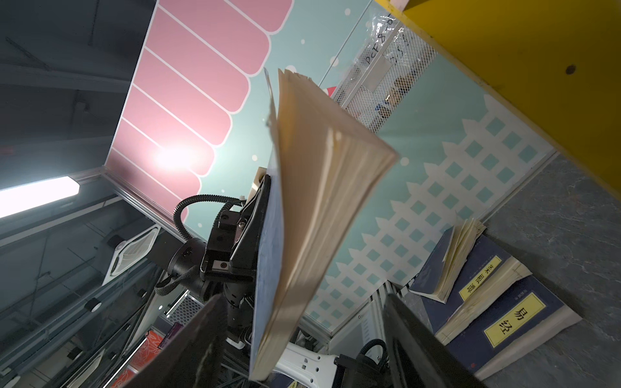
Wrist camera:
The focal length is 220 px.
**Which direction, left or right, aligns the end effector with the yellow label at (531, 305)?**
right

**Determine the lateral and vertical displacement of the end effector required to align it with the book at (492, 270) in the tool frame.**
right: 0.320 m, then down: 0.196 m

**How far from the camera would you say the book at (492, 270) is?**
approx. 0.365 m

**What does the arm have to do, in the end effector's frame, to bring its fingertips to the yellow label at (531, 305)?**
right: 0.328 m, then down: 0.196 m, then forward: 0.141 m

